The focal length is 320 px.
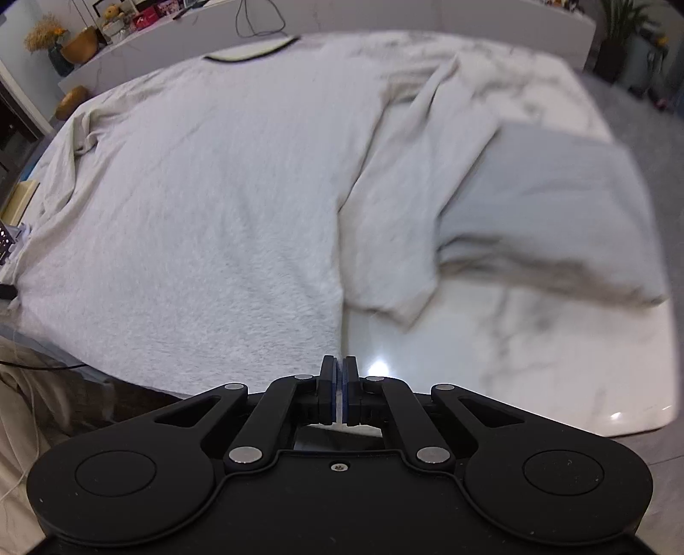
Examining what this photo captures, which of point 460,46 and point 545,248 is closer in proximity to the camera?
point 545,248

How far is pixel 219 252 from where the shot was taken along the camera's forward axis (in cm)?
26.5

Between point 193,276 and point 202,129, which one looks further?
point 202,129

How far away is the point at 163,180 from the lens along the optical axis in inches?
12.47

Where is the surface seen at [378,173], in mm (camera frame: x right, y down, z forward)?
(34, -103, 277)

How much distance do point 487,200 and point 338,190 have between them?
128 mm

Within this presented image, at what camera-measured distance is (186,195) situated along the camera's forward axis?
299mm

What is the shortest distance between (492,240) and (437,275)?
0.050 metres

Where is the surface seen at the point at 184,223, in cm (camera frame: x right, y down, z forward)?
(-15.5, -6.4, 28.5)

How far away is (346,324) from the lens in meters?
0.228

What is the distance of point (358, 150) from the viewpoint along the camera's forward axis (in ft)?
0.953

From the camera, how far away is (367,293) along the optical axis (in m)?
0.234

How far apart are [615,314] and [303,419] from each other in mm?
266

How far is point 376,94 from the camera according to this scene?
326 mm

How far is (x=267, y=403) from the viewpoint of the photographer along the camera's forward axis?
0.266 feet

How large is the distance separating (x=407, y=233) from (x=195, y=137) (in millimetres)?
291

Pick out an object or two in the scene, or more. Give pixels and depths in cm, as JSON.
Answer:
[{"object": "folded grey cloth", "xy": [555, 205], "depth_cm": 20.8}]

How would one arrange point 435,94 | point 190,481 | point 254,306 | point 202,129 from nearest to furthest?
point 190,481 < point 254,306 < point 435,94 < point 202,129
